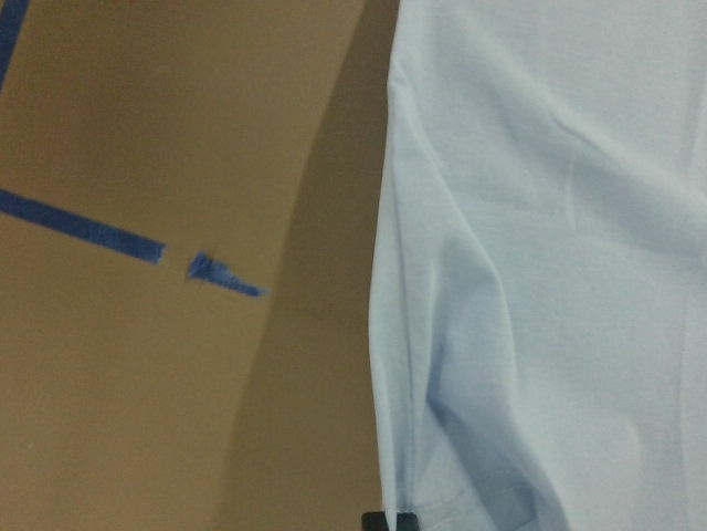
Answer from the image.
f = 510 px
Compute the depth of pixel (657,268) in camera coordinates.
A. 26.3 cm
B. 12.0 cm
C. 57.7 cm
A
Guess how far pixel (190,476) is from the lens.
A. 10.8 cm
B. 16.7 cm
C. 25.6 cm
C
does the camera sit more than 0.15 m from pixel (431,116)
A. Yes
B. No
A
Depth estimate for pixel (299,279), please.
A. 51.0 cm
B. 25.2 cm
B
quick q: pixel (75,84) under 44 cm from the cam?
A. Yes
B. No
A
